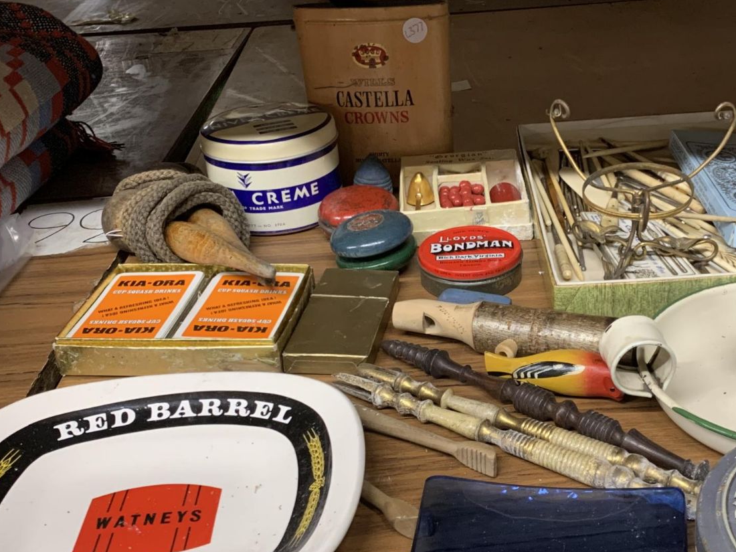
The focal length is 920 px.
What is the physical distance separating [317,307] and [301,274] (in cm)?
4

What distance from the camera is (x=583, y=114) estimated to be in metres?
1.15

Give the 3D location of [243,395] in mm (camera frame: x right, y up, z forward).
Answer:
(-83, -81, 630)

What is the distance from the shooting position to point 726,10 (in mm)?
1332

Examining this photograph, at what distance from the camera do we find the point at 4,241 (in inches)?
36.8

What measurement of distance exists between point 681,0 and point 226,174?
83 cm

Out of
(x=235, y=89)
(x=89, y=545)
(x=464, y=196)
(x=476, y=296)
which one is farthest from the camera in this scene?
(x=235, y=89)

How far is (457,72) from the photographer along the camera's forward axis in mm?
1319

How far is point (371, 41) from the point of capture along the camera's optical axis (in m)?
0.89

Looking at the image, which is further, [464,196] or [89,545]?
[464,196]

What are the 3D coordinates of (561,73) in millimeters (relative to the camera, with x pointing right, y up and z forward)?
(267, 279, 1246)

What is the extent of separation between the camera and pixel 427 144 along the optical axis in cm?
95

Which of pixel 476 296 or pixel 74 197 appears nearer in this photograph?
pixel 476 296

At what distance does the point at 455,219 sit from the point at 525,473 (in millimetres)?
317

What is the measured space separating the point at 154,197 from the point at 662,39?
0.83m

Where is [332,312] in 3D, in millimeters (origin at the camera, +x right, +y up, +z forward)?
(-27, -29, 735)

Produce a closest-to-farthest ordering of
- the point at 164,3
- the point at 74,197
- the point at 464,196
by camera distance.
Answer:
the point at 464,196 < the point at 74,197 < the point at 164,3

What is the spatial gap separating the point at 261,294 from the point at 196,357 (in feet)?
0.27

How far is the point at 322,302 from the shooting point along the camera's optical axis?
75cm

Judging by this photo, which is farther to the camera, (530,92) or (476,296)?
(530,92)

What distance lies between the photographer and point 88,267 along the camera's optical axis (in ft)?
2.98

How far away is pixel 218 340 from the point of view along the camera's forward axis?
0.69 metres

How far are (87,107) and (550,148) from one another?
684 mm
